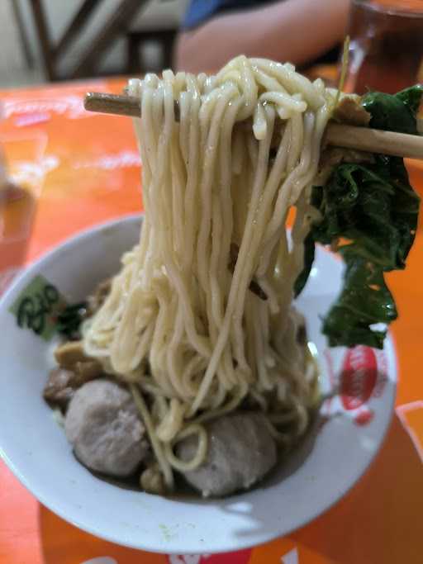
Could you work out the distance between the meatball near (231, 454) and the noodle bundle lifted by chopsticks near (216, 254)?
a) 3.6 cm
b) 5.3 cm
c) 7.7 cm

c)

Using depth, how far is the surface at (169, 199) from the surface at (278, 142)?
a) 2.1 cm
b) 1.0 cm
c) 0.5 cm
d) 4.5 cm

d)

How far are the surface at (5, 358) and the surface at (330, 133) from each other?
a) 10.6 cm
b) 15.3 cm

b)

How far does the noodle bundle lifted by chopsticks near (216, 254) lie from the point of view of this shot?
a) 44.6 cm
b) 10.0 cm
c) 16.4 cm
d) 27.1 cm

d)

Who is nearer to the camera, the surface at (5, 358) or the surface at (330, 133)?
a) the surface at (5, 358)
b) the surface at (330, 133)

b)

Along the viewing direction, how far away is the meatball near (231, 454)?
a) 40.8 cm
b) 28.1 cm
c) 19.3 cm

b)

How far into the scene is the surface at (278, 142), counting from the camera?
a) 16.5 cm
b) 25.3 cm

b)

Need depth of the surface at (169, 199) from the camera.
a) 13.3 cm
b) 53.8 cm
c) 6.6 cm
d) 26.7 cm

d)

